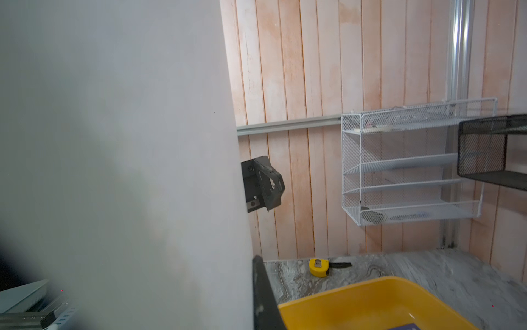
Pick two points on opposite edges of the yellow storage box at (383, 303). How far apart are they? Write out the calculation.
True size: about 30.8 cm
Edge pixels: (285, 303), (443, 303)
Size in the image = 443 - 285 = 158 px
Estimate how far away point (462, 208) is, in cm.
52.3
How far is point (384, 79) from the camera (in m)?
0.594
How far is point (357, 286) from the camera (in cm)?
40.4
